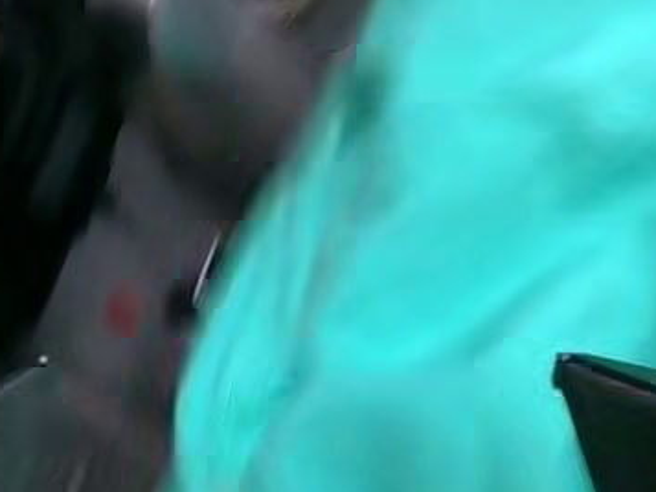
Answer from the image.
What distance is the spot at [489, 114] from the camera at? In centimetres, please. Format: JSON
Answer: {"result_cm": 18.3}
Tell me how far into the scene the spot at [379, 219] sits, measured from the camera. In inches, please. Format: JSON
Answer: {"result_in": 6.9}
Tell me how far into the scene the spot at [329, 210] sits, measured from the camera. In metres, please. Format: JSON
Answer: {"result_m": 0.189}
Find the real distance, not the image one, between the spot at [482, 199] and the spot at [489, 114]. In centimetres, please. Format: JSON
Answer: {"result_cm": 2.2}
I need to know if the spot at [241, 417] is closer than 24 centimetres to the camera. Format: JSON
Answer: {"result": true}
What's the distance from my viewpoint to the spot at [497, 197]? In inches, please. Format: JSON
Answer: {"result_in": 6.9}
